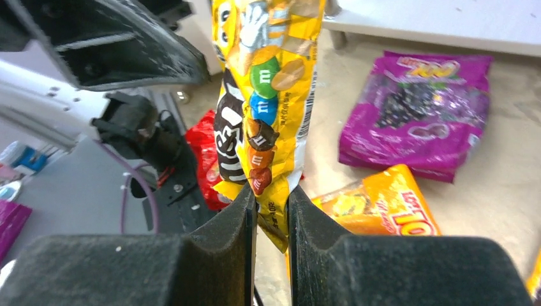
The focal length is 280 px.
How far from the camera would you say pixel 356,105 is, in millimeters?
346 mm.
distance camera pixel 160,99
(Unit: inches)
24.9 in.
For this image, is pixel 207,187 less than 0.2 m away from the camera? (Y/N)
N.
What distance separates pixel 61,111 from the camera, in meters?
0.385 m.
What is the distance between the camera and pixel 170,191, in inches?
18.7 in.
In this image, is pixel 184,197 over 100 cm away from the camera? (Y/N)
N.
